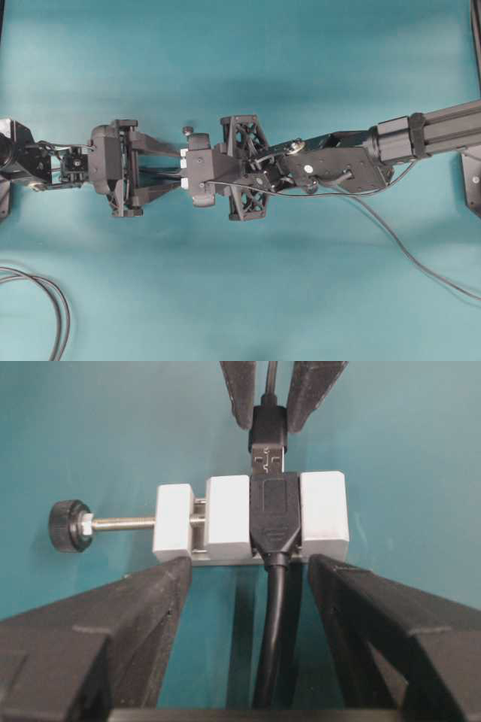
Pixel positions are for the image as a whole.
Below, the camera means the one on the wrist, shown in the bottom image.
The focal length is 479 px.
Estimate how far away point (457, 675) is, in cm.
6.7
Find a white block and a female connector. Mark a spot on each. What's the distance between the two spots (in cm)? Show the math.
White block: at (324, 511), depth: about 14.1 cm
Female connector: at (274, 511), depth: about 14.4 cm
Offset across the image: about 1.4 cm
Depth offset = 14.4 - 14.1 = 0.3 cm
Distance = sqrt(offset across the image^2 + depth offset^2) = sqrt(1.4^2 + 0.3^2) = 1.4 cm
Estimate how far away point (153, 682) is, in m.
0.12
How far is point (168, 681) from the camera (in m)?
0.15
